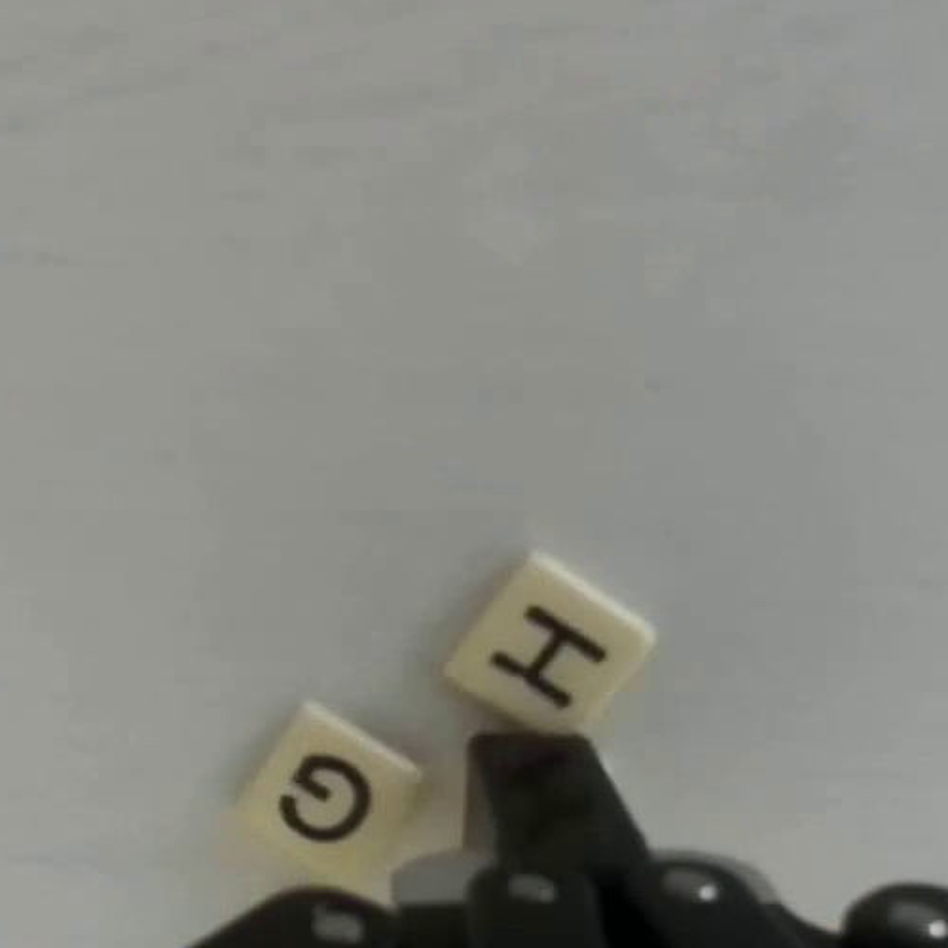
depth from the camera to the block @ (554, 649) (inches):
6.6
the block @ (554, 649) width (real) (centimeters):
1.9
